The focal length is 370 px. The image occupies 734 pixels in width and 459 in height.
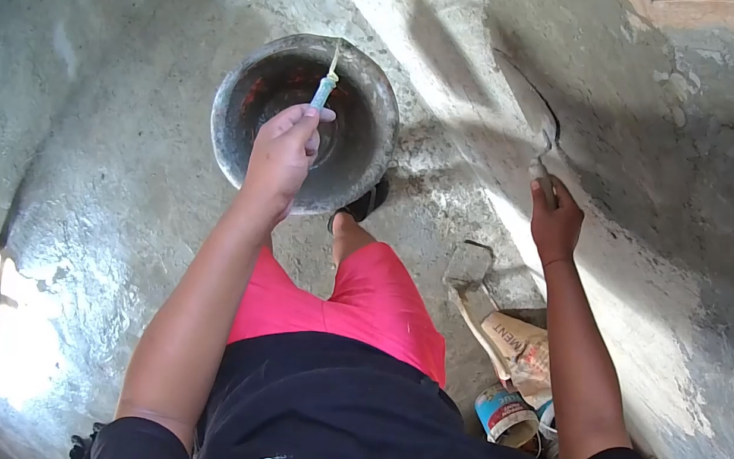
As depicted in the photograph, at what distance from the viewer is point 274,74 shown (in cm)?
58.0

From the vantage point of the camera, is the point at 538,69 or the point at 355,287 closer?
the point at 538,69

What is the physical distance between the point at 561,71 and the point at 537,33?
0.06 metres

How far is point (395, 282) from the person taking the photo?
2.298 feet

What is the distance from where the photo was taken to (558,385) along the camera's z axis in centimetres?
38.6

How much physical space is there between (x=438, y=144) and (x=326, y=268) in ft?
1.95

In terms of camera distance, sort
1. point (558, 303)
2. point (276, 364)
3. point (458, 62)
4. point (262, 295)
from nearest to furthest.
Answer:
point (276, 364) < point (558, 303) < point (262, 295) < point (458, 62)

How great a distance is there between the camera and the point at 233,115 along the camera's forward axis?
54.9 centimetres

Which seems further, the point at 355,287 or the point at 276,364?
the point at 355,287

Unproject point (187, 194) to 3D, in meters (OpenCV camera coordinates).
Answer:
(-0.617, -0.128, 1.147)

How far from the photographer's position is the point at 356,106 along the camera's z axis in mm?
668

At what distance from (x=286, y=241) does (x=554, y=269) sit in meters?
0.97

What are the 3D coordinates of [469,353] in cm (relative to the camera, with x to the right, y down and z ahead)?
(47.3, 58.1, 160.2)

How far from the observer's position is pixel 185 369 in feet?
0.97

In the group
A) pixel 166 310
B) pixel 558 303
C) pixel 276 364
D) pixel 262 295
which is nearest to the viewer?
pixel 166 310

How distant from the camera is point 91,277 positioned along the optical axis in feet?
3.69

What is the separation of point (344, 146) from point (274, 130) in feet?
1.23

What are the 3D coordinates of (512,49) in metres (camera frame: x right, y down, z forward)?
(0.196, -0.262, 0.447)

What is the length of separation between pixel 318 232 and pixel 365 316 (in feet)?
2.42

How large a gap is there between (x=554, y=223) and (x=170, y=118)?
1.13 m

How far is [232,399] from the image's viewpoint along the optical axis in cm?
36.9

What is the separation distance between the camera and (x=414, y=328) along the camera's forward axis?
23.26 inches
